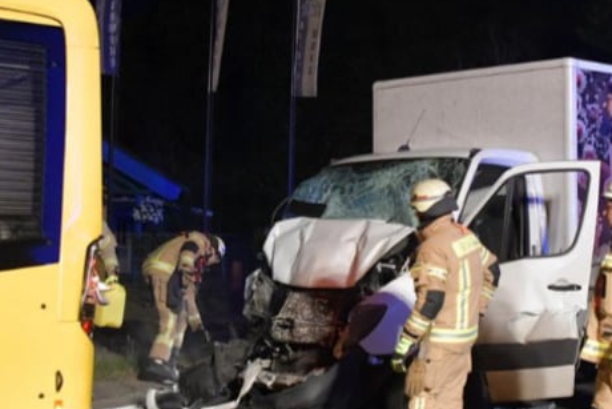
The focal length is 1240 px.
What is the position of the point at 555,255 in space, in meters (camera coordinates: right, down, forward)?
(1.89, 0.38, 9.44)

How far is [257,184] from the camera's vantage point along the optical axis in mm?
30775

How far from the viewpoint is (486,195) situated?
9.31 m

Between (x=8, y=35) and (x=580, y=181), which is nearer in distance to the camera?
(x=8, y=35)

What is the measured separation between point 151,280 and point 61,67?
504 centimetres

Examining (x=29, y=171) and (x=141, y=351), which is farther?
(x=141, y=351)

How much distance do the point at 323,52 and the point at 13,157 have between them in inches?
1182

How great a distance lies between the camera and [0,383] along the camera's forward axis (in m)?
6.59

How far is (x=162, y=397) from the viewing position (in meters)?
9.68

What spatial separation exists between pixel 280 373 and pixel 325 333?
440 millimetres

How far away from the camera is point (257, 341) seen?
9.31 m

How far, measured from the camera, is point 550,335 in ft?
30.7

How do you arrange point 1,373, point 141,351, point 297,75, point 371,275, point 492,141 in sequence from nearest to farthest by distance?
point 1,373 < point 371,275 < point 492,141 < point 141,351 < point 297,75

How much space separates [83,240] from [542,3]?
1829 inches

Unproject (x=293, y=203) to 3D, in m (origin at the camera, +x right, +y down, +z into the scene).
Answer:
(-0.11, -0.01, 10.36)

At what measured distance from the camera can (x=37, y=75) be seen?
6916mm

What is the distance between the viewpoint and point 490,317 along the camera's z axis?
30.2ft

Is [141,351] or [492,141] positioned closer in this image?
[492,141]

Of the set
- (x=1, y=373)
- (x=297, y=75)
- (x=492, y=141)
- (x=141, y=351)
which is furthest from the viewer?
(x=297, y=75)

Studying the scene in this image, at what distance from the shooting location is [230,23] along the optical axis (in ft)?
110

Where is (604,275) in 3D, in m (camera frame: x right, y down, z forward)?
(1.68, 0.40, 6.98)

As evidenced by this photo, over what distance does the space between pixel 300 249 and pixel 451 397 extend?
2435 mm

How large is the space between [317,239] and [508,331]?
158 cm
